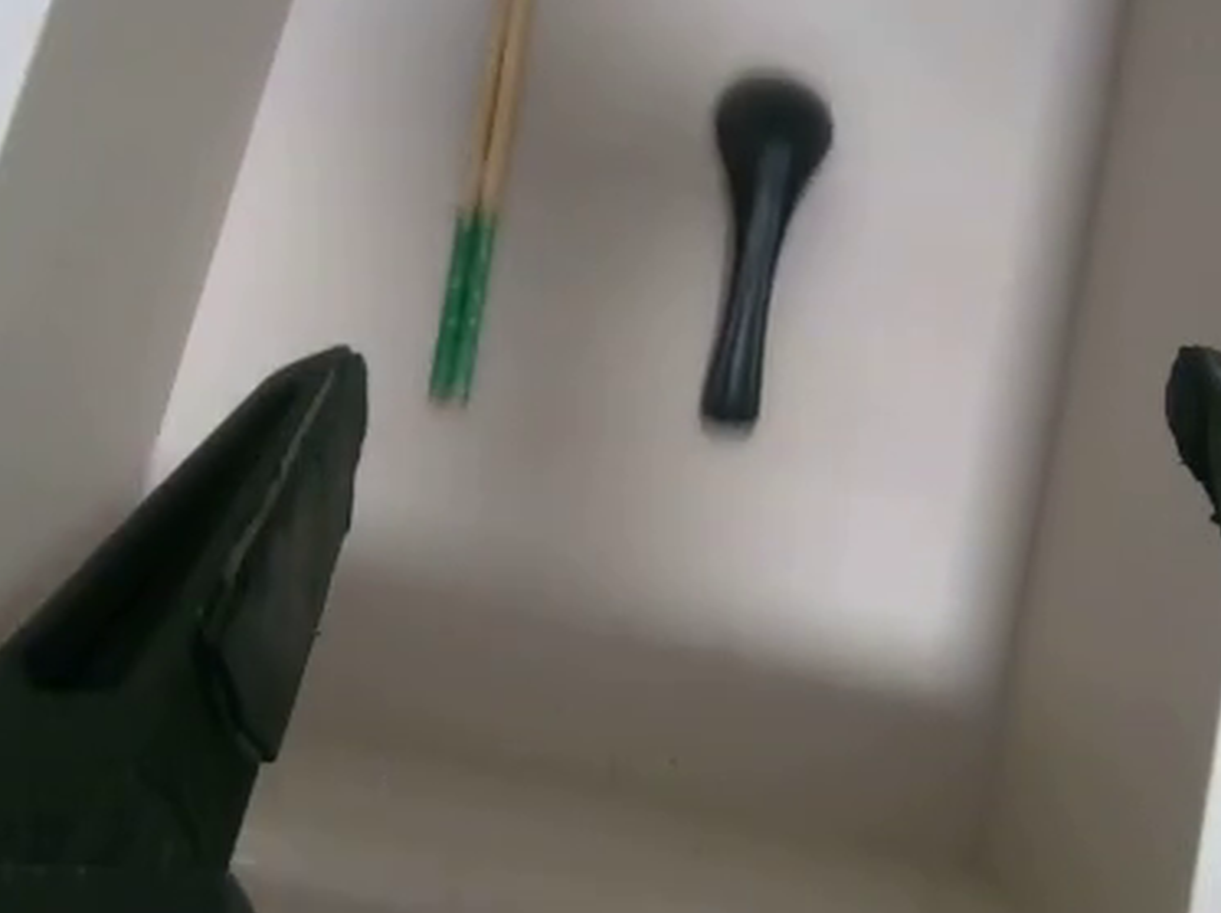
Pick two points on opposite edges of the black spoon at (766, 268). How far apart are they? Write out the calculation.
Real span ≈ 13.7 cm
Endpoints: (759, 418), (775, 78)
Span in pixels = √((775 - 759)² + (418 - 78)²) = 340 px
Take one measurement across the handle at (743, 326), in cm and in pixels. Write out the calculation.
Real span ≈ 11.3 cm
Endpoints: (727, 425), (774, 144)
Span in pixels = √((774 - 727)² + (425 - 144)²) = 285 px
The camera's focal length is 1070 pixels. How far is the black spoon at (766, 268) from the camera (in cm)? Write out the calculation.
Distance from the camera = focal length × real span / span in pixels = 1070 × 13.7 / 340 = 43.1 cm
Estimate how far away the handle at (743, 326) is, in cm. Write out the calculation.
Distance from the camera = focal length × real span / span in pixels = 1070 × 11.3 / 285 = 42.4 cm
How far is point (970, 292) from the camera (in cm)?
43.0
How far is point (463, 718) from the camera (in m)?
0.390
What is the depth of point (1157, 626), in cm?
33.0
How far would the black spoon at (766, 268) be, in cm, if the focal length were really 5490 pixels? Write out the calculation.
Distance from the camera = focal length × real span / span in pixels = 5490 × 13.7 / 340 = 221.2 cm
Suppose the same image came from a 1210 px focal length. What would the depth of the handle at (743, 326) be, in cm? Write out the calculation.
Distance from the camera = focal length × real span / span in pixels = 1210 × 11.3 / 285 = 48.0 cm
